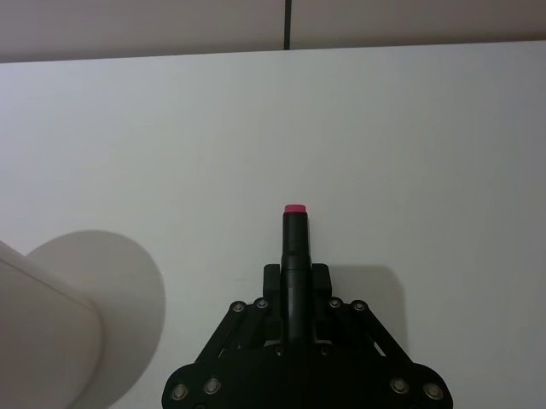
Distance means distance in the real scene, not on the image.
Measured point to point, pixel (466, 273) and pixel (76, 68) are 274 millimetres apart.
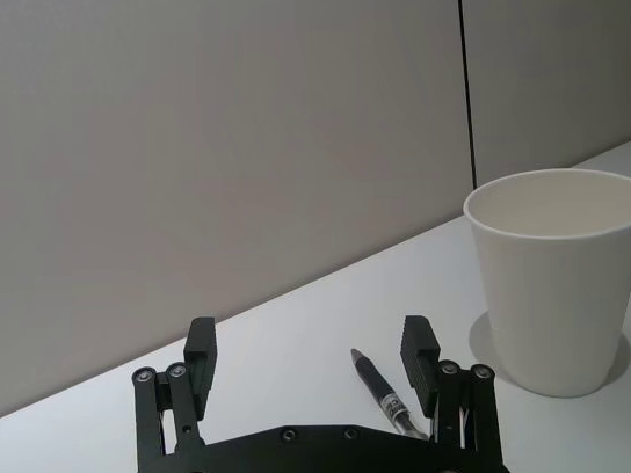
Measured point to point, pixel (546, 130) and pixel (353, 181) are 251 millimetres apart.
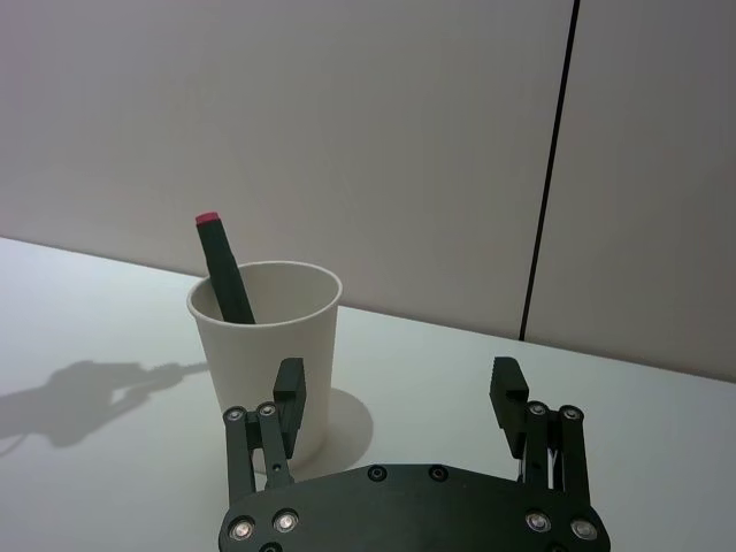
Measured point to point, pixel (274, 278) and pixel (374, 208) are 164 millimetres apart.
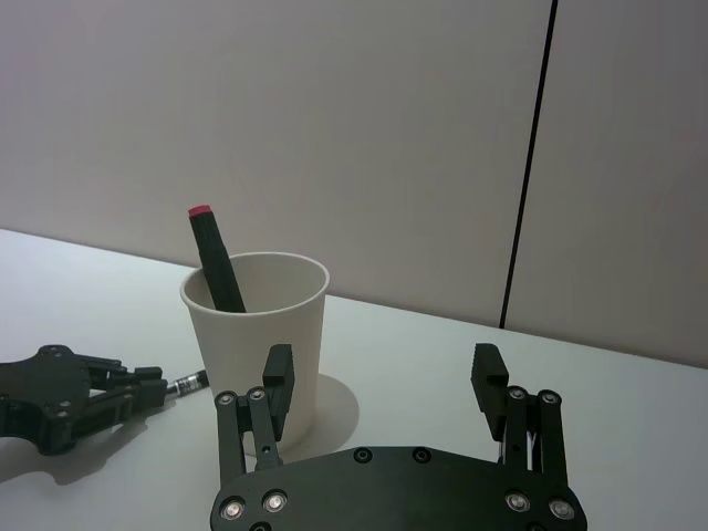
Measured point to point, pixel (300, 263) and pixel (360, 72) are 200 millimetres apart.
